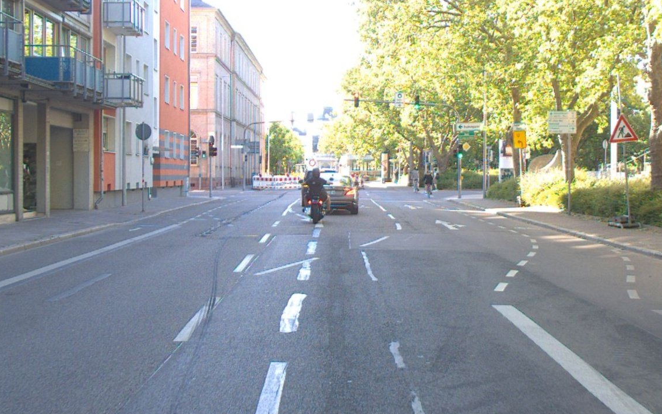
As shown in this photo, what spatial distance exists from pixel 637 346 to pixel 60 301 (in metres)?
6.92

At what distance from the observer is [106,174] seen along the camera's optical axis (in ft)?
118

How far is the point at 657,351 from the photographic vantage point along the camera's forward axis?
27.5 ft

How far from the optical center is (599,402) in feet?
21.7

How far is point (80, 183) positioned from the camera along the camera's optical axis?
34607 mm

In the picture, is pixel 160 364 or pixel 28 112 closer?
pixel 160 364

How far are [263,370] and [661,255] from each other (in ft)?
44.2

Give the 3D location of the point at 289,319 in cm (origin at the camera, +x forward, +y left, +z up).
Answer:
(995, 44, -112)

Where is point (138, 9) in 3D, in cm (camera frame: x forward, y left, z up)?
(3653, 749, 731)

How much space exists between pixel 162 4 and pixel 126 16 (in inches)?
503

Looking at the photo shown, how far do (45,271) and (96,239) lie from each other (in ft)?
24.4

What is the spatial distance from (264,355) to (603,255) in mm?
11632

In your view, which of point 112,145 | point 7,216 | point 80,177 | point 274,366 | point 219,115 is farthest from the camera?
point 219,115

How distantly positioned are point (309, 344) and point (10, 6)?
67.9 feet

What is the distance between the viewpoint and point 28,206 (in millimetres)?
29333

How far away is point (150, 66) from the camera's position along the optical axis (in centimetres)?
4472

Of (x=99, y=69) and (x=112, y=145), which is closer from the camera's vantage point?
(x=99, y=69)

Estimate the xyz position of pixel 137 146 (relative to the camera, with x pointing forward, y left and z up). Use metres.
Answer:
(41.97, 8.62, 2.58)

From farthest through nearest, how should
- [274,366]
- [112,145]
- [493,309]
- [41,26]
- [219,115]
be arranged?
[219,115] > [112,145] > [41,26] > [493,309] > [274,366]

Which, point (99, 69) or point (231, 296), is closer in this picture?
point (231, 296)

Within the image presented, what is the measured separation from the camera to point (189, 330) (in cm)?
924

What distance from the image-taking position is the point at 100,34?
35.0 metres

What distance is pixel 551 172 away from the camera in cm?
4012
